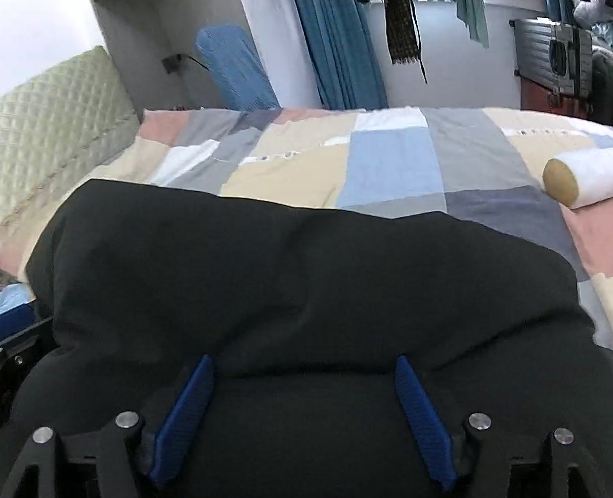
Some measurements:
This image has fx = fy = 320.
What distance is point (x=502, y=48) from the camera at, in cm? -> Depth: 148.1cm.
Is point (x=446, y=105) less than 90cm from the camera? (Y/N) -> N
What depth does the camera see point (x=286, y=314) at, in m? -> Around 0.115m.
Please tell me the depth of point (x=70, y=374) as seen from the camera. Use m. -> Depth: 0.093m.
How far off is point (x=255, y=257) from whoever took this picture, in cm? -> 12.2cm from the camera.
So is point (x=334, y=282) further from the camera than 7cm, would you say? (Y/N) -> Y
